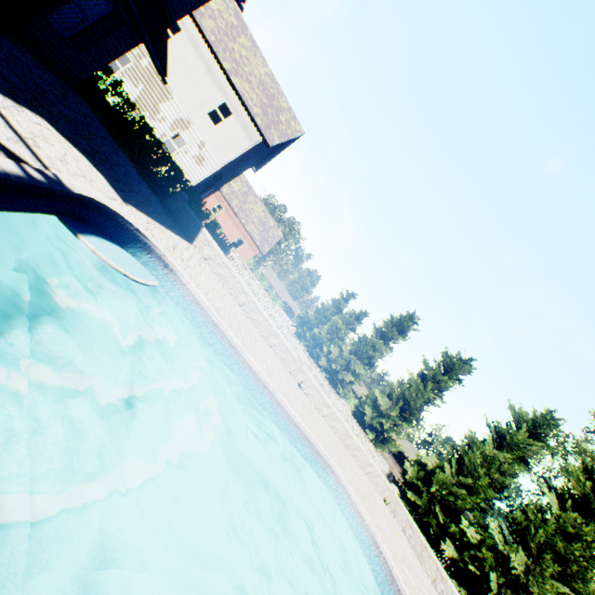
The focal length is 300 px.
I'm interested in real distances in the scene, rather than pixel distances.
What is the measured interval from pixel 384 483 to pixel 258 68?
96.6ft

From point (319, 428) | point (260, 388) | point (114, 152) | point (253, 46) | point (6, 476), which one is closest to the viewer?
point (6, 476)

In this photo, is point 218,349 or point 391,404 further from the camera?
point 391,404

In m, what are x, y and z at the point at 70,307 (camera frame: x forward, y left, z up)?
(5.14, 3.92, -0.17)

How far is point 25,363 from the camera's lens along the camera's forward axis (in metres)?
4.29

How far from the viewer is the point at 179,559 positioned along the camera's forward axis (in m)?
5.52

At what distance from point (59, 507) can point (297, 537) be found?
28.8 ft

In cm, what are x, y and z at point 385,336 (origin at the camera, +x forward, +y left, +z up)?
(3353, -990, -435)

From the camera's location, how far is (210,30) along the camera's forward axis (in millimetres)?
18219

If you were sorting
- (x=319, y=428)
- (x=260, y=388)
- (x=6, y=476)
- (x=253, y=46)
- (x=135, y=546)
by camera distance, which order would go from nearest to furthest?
1. (x=6, y=476)
2. (x=135, y=546)
3. (x=260, y=388)
4. (x=319, y=428)
5. (x=253, y=46)

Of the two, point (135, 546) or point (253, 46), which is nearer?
point (135, 546)

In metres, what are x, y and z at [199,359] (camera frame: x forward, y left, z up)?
(8.48, 2.80, -1.76)

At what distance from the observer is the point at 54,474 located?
420cm

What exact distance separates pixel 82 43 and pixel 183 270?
25.6 feet

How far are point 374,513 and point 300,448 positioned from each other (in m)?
4.79

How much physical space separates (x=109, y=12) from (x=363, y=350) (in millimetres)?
30662

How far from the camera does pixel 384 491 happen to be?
59.0ft

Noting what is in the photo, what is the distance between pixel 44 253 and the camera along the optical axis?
4859mm

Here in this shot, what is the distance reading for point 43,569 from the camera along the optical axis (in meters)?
3.65

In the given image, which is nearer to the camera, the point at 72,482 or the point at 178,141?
the point at 72,482

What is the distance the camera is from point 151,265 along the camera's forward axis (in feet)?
24.6

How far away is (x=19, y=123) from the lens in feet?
15.0

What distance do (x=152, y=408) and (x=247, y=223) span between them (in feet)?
118
